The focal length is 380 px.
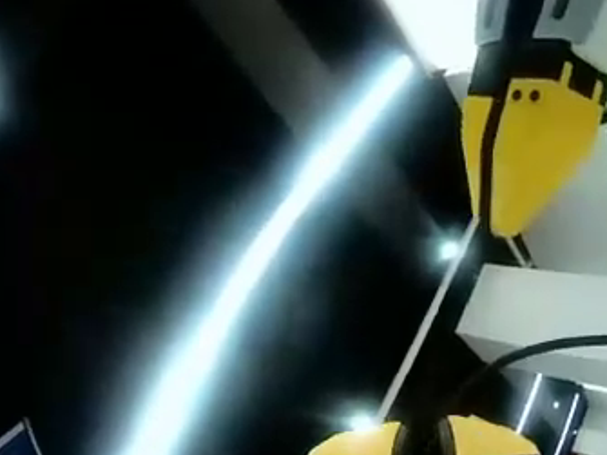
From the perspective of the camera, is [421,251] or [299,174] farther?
[421,251]

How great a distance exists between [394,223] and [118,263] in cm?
195.3

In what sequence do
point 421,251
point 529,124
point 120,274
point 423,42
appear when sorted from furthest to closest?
1. point 421,251
2. point 423,42
3. point 120,274
4. point 529,124

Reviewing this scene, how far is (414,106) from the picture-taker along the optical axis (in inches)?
110.47

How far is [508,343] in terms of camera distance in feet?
8.497

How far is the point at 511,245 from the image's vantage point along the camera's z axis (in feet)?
11.880

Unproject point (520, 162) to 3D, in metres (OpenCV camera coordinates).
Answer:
(0.065, -0.021, 0.101)

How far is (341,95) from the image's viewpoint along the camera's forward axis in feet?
8.253

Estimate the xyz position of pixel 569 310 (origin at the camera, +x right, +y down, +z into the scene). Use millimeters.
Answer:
(1971, 650, 2323)

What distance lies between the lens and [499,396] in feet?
12.471

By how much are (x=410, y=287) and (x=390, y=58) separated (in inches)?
71.59

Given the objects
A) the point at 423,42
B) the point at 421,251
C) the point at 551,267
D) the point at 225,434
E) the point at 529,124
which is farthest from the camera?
the point at 551,267

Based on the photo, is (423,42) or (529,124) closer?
(529,124)

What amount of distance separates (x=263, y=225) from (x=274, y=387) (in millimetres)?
1067

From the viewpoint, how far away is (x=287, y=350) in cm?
246.9

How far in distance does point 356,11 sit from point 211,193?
1.639m

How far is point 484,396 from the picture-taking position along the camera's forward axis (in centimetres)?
370.6

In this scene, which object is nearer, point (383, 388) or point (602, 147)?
point (602, 147)

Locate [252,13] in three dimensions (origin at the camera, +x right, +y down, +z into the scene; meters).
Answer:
(-0.407, -1.310, 2.135)

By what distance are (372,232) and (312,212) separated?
52.2 centimetres

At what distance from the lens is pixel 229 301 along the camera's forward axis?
80.36 inches

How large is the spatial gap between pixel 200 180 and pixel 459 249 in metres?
2.214

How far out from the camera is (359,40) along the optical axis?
2525 millimetres
